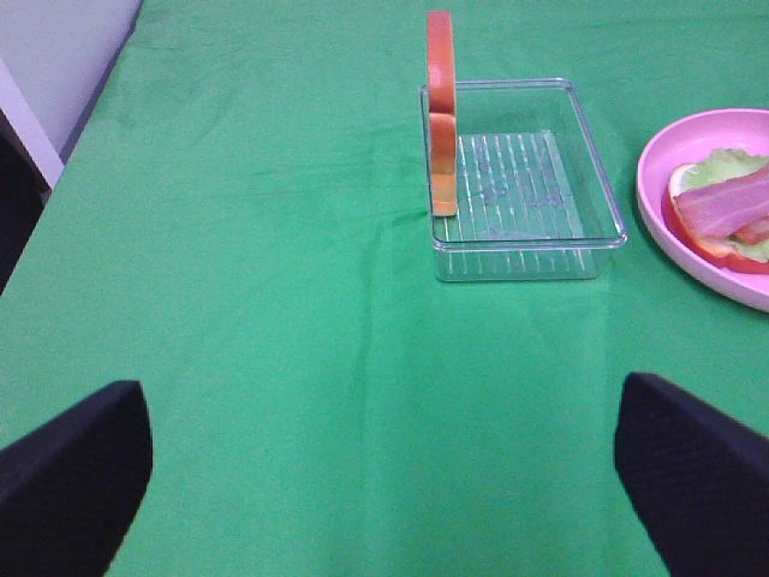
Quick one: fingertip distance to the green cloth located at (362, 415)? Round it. 27 cm, roughly.
